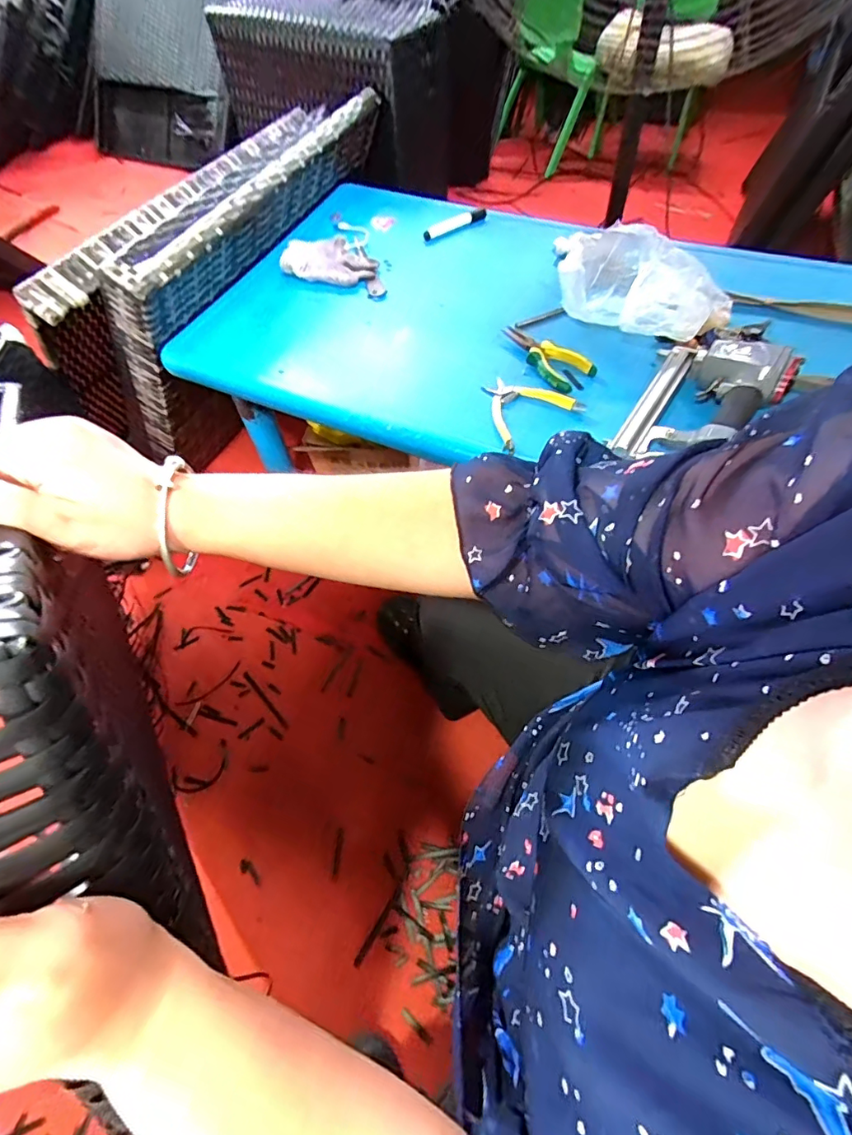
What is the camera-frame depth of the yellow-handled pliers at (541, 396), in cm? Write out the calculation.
Edge pixels: (503, 451), (580, 404)
Physical span across the view ≈ 12.5 cm
Span in the image = √((580 - 503)² + (451 - 404)²) = 90 px
Focal length ≈ 500 px
Depth = focal length · physical span / span in the image = 500 · 12.5 / 90 = 69.4 cm
